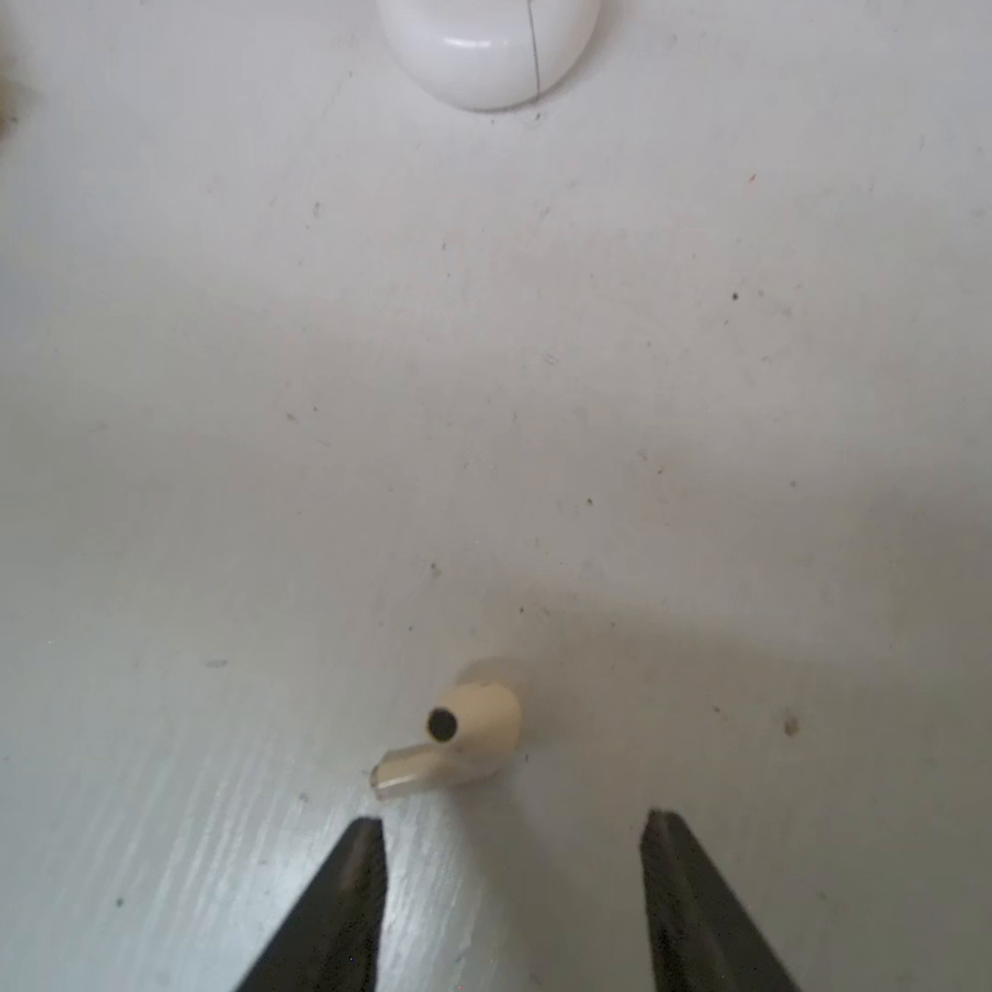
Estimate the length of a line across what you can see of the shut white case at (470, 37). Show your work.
Physical size: about 4.5 cm
Opposite edges: (384, 37), (593, 37)
Size in the image = 593 - 384 = 209 px
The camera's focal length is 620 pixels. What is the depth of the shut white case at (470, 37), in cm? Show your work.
Distance from the camera = focal length * physical size / size in the image = 620 * 4.5 / 209 = 13.3 cm
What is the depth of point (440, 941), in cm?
11.7
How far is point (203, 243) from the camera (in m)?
0.143
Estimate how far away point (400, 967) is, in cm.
11.7
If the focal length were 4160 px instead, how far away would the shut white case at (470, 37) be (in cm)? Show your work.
Distance from the camera = focal length * physical size / size in the image = 4160 * 4.5 / 209 = 89.6 cm
